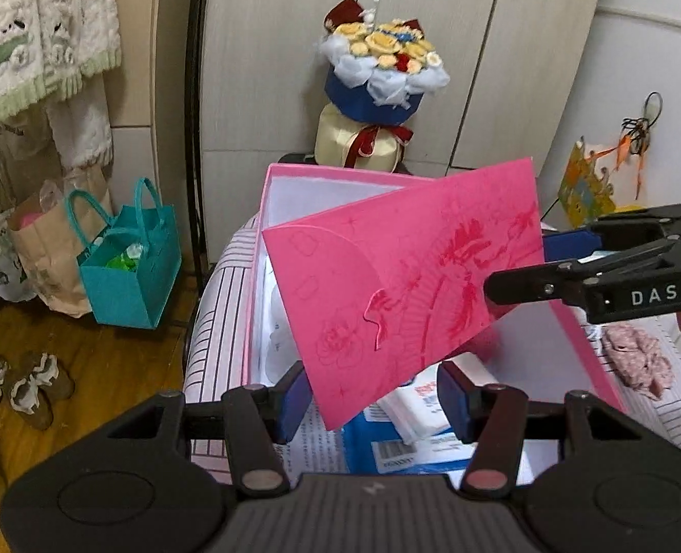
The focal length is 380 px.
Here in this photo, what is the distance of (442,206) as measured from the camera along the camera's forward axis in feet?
0.558

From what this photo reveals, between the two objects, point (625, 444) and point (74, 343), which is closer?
point (625, 444)

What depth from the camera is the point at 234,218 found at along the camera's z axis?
42.85 inches

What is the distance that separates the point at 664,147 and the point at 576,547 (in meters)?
0.992

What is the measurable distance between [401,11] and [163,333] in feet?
3.663

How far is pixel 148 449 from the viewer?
0.065 m

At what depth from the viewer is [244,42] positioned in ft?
2.518

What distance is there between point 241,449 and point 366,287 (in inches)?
3.58

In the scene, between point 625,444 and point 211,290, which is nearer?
point 625,444

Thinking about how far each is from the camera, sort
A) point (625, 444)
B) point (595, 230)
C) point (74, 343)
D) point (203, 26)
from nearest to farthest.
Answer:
1. point (625, 444)
2. point (595, 230)
3. point (203, 26)
4. point (74, 343)

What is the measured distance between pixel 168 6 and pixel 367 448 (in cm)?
114.2

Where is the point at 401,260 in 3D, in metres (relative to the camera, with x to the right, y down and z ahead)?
(0.026, -0.007, 0.160)

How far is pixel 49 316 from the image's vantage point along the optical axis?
1.026 metres

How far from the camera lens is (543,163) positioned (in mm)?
1096

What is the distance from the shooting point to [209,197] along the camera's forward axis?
1027 mm

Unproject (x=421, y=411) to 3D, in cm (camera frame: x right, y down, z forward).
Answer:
(4.9, 8.4, 22.6)

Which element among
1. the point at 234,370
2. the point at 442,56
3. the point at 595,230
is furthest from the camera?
the point at 442,56

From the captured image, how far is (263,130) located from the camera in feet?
3.043

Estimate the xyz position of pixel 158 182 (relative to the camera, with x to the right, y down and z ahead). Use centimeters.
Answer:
(-57.0, -29.0, 107.6)

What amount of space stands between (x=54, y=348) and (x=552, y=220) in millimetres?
1637

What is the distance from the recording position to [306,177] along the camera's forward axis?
12.39 inches

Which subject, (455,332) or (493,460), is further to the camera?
(455,332)

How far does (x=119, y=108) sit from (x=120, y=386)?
79.4 cm
